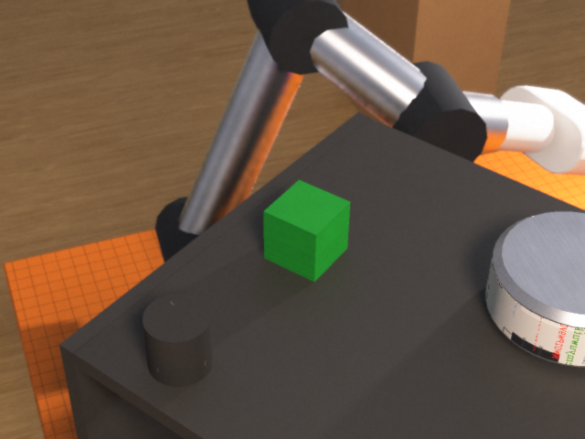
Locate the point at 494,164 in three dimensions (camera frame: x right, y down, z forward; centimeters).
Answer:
(25.5, -7.0, 130.0)

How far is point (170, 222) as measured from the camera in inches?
38.69

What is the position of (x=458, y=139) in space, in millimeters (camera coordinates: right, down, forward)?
(134, -65, 833)

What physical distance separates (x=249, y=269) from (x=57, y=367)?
0.534 meters

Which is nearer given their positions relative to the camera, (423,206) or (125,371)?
(125,371)

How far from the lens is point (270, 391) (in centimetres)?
49.1

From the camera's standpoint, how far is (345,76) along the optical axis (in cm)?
84.5

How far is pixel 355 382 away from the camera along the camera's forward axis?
1.627 ft

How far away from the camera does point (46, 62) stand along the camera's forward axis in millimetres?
3093

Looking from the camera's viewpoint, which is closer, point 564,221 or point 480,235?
point 564,221

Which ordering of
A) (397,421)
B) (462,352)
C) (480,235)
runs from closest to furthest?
(397,421)
(462,352)
(480,235)

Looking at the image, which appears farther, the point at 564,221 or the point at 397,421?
the point at 564,221

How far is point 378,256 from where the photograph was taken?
0.565 m

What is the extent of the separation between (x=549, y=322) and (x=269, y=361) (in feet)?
0.446

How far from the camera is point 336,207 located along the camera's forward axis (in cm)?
54.5

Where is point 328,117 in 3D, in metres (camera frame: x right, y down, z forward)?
(0.101, -0.285, 2.890)

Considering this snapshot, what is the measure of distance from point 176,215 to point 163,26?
2.376 metres

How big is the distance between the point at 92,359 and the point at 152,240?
0.679 meters

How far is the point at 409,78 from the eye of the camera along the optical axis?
0.839 m

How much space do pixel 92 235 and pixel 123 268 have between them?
4.532 feet

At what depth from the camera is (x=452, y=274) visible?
555 mm

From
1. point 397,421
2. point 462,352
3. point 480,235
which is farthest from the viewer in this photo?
point 480,235

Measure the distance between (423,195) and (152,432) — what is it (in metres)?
0.211
